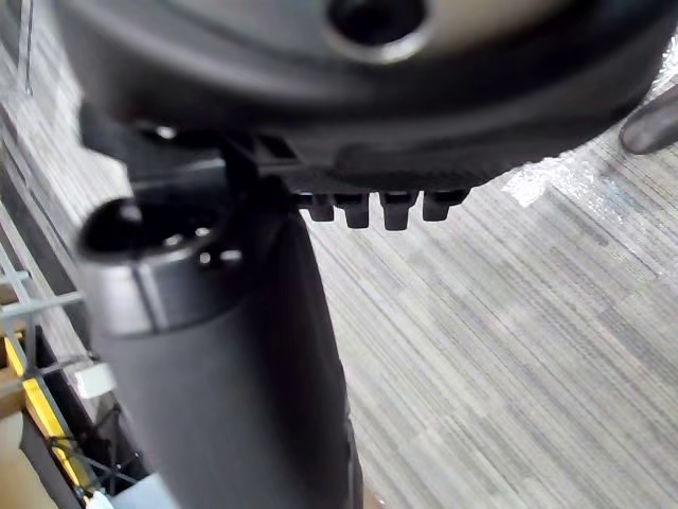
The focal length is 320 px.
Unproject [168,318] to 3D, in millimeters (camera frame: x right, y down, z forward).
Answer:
(-26, 9, 47)

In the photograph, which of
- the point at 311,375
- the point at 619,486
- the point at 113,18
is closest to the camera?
the point at 113,18

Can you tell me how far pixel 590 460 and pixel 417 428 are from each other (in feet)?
1.25

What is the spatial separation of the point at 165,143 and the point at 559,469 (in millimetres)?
944

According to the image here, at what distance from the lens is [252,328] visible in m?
0.05

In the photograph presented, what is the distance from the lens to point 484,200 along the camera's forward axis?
61.0cm

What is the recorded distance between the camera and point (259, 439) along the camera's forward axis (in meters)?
0.06

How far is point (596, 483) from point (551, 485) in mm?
93

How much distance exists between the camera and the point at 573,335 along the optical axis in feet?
1.97

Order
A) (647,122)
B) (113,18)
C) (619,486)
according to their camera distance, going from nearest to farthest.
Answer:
(113,18) → (647,122) → (619,486)

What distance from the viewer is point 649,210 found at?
49.8 cm

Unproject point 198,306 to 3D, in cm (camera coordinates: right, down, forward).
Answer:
(-2.2, 0.7, 4.8)

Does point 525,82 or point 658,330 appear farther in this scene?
point 658,330

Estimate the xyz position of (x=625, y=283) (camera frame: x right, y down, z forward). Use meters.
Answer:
(0.473, 0.040, 0.539)

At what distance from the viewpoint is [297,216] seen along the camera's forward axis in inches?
2.71

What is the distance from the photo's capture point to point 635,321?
0.55 metres

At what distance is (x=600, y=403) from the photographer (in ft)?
2.02

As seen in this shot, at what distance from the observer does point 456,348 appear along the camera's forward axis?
0.74 m

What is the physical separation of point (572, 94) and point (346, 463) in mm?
83

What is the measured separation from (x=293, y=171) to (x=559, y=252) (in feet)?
2.11

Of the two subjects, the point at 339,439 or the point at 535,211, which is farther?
the point at 535,211

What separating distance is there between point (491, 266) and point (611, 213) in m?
0.21

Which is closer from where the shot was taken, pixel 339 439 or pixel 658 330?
pixel 339 439
